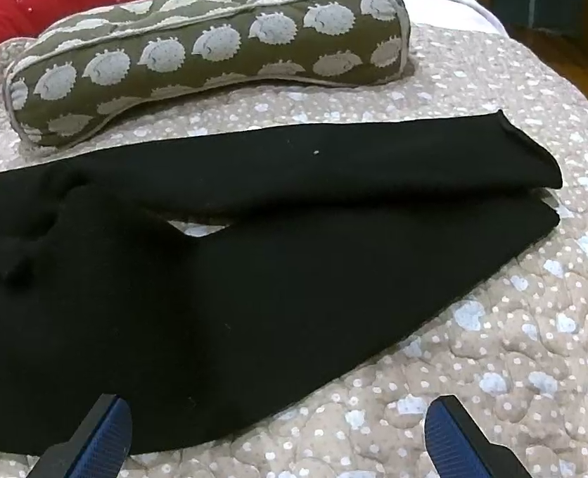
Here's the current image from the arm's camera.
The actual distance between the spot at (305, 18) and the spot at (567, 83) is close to thirty-one centimetres.
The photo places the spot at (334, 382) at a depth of seventeen centimetres.
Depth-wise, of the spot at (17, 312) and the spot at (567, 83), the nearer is the spot at (17, 312).
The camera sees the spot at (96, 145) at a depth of thirty-eight centimetres.
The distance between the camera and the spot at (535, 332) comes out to eighteen centimetres.
